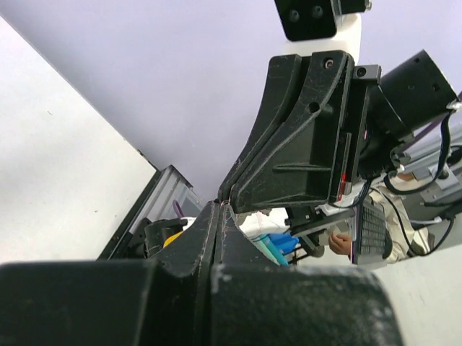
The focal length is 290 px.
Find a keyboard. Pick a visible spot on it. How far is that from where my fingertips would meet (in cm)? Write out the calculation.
Where the fingertips would meet: at (219, 208), depth ≈ 14.9 cm
Keyboard: at (368, 250), depth ≈ 68.2 cm
Ahead = object depth − fingertip depth = 68.2 − 14.9 = 53.3 cm
Right of the fingertips ≈ 34.1 cm
Down from the fingertips ≈ 16.3 cm
Straight-line distance = √(ahead² + right² + down²) = √(53.3² + 34.1² + 16.3²) = 65.3 cm
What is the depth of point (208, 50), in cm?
60.8
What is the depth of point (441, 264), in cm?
212.1
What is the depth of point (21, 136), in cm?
50.0
